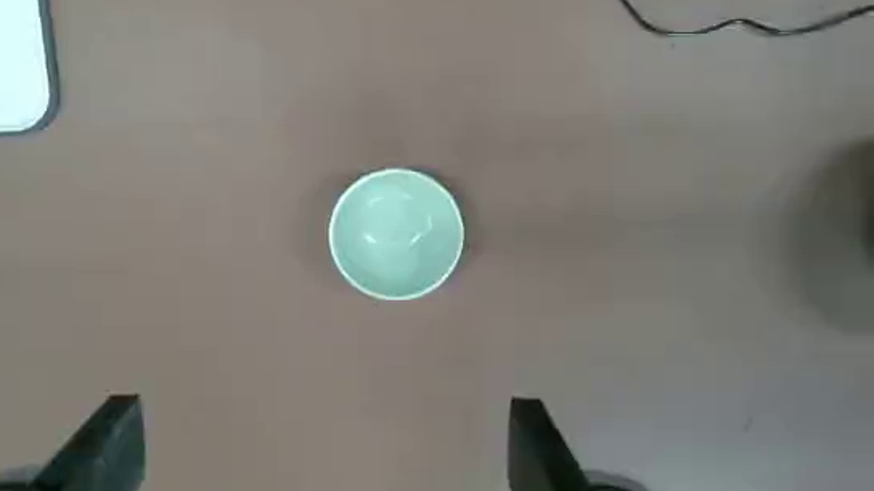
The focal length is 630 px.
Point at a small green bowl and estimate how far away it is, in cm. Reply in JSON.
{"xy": [397, 222], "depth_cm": 60.5}
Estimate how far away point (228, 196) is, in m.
0.615
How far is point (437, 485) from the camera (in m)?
0.660
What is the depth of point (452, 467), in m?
0.656
